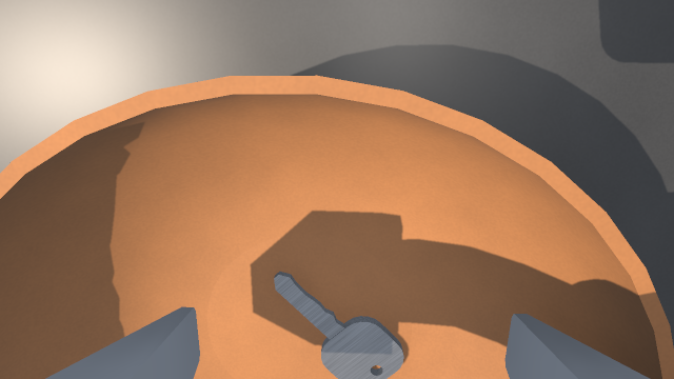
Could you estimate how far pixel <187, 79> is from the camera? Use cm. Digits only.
12.4
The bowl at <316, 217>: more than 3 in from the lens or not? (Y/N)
Y
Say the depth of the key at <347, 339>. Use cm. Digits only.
14.1
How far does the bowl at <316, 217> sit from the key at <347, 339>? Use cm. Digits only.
4.1
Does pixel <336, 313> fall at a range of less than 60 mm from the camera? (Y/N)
N
